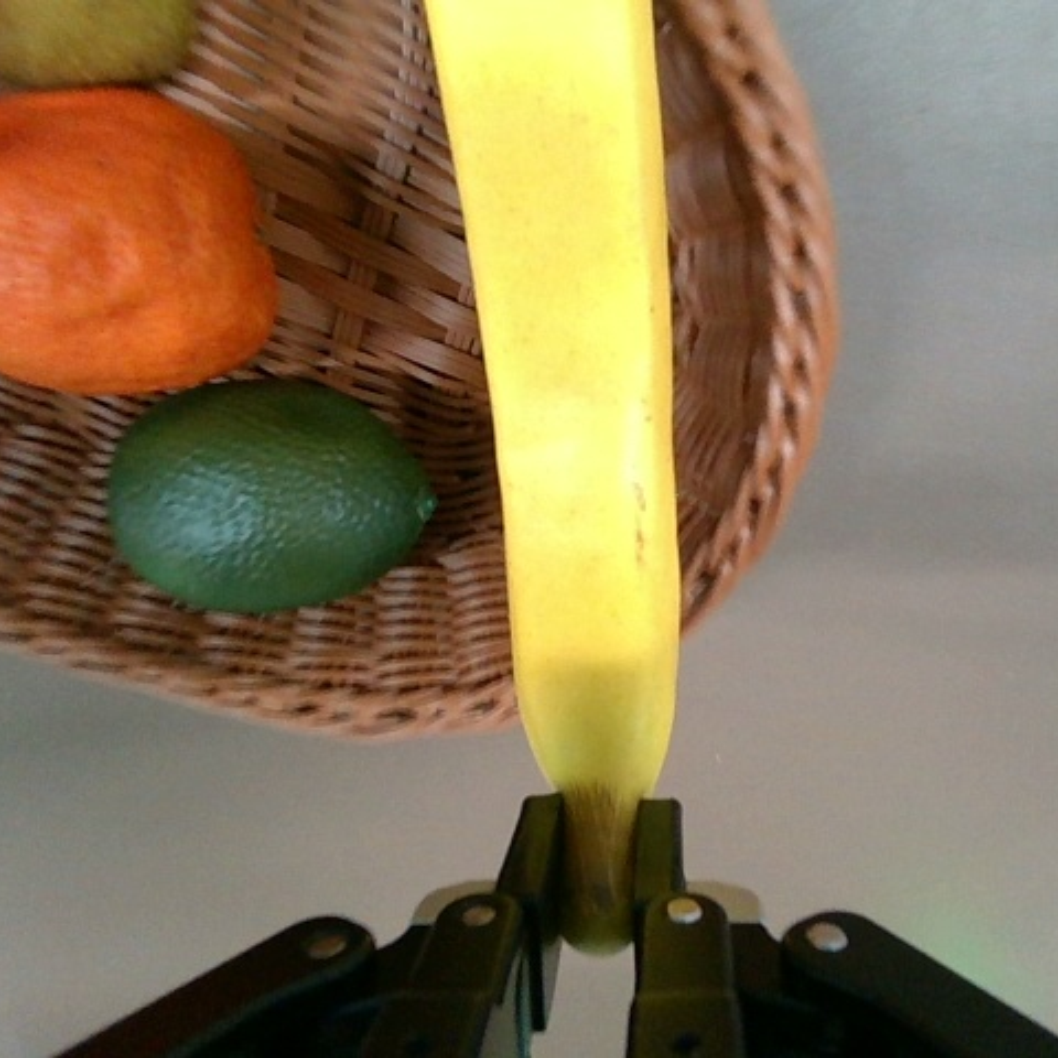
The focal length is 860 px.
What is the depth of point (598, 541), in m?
0.152
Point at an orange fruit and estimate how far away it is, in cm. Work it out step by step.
Position in the image: (111, 270)
Endpoints: (112, 89), (112, 393)
Span in pixels = 393 − 89 = 304 px
Physical span ≈ 6.6 cm
Distance from the camera = focal length × physical span ÷ span in pixels = 860 × 6.6 ÷ 304 = 18.7 cm
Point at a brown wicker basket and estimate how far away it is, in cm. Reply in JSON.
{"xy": [322, 87], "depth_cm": 21.6}
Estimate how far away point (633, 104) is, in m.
0.125
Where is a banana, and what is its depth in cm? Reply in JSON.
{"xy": [552, 111], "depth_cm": 12.4}
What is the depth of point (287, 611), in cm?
23.7
